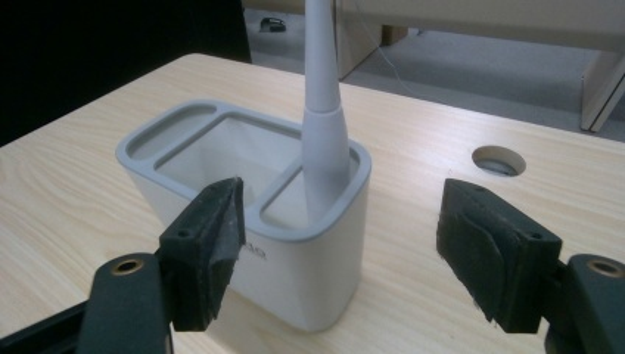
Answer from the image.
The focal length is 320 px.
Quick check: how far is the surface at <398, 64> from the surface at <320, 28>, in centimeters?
Approx. 214.7 centimeters
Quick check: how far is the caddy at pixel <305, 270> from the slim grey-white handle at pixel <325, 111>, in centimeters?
Approx. 7.5 centimeters
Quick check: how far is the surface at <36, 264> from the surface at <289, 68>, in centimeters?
Approx. 196.6 centimeters
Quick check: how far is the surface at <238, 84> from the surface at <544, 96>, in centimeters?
Approx. 182.4 centimeters
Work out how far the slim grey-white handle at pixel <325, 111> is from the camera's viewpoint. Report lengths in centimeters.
Approx. 13.6 centimeters
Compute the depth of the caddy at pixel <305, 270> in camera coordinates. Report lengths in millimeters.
Approx. 154 millimeters
